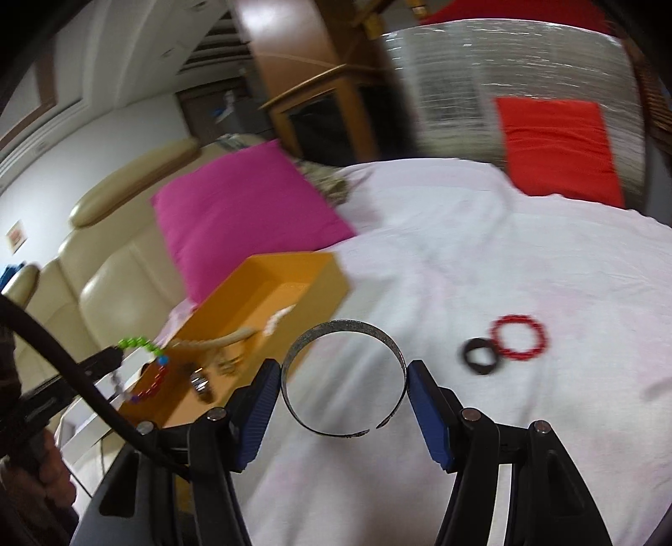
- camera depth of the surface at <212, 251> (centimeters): 45
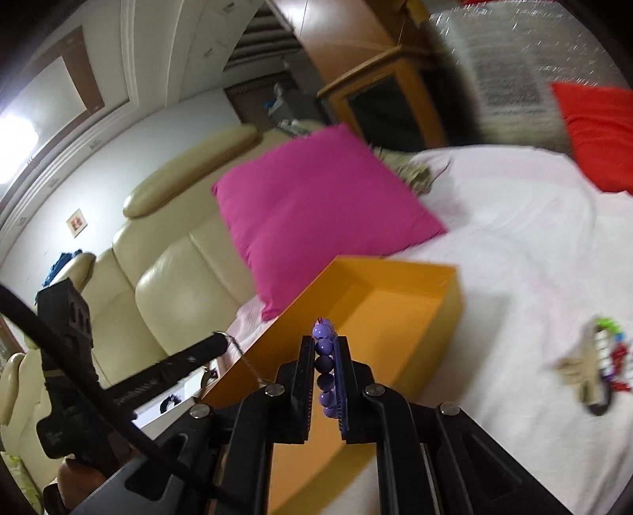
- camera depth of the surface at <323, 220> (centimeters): 40
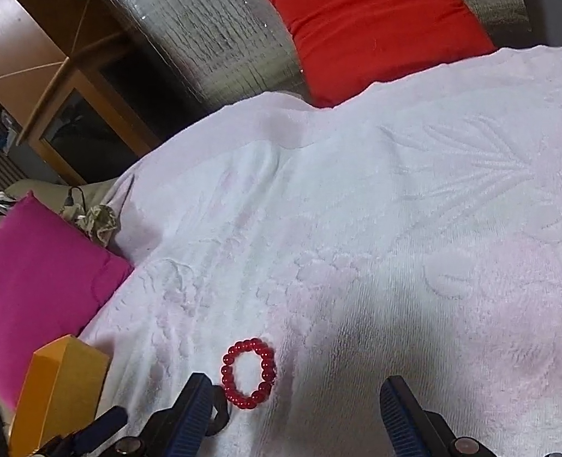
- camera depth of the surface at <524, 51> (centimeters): 37
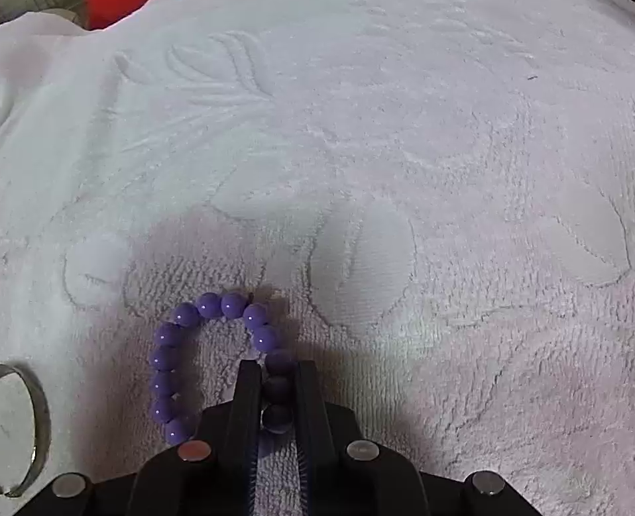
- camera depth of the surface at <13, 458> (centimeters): 12
